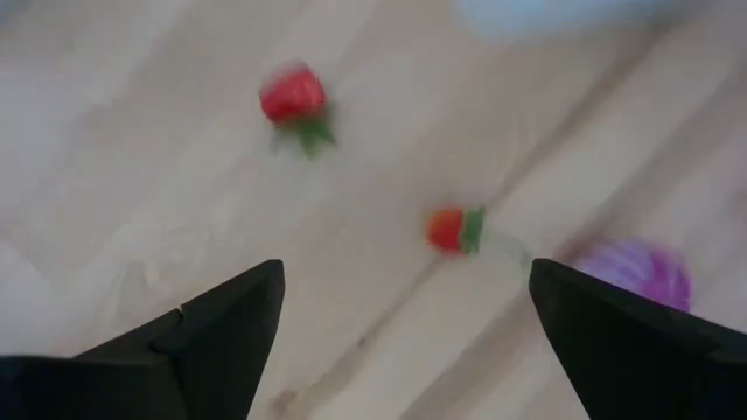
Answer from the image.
Input: how much up/down does the arm need to go, in the gripper frame, to face the small red strawberry seen at x=294, y=97 straight on
No need to be exact.
Output: up 2 in
Input: In the direction the gripper is pointing, how far off is the small red strawberry seen at x=294, y=97? No need to be exact.
Output: 3 in
Input: The small red strawberry seen at x=294, y=97 — left of the gripper or not?
Output: yes
